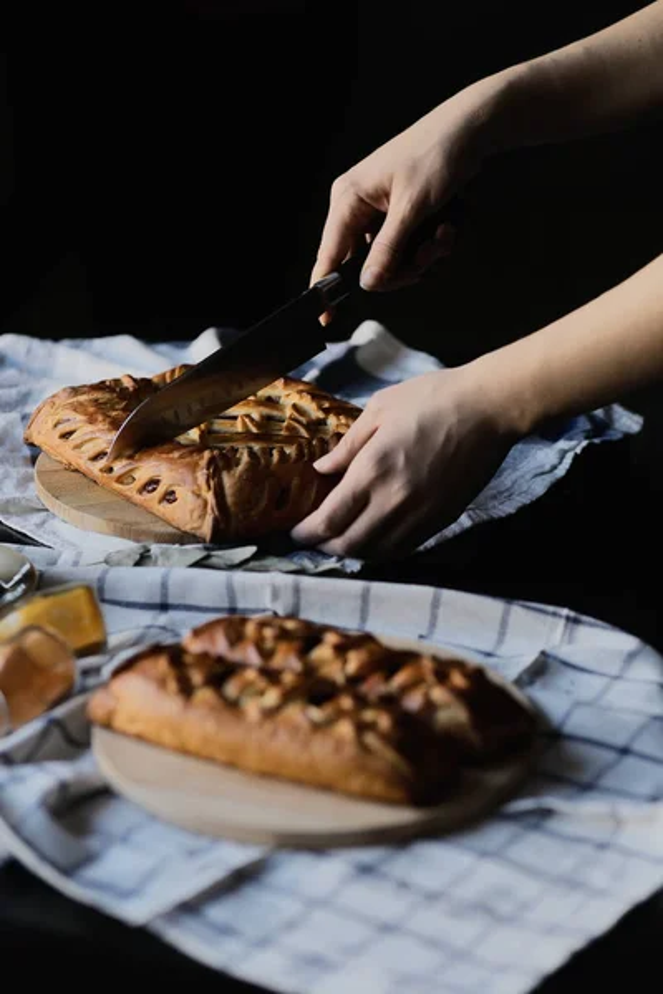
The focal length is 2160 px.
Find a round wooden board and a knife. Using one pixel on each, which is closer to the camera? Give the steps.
Round wooden board: at (289, 800), depth ≈ 106.8 cm
Knife: at (251, 357), depth ≈ 147.7 cm
Comparison: 106.8 < 147.7
Answer: round wooden board
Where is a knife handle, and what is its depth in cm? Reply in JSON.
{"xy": [360, 255], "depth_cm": 152.7}
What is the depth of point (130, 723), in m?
1.109
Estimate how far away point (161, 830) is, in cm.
107.6
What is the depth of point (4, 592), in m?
1.286
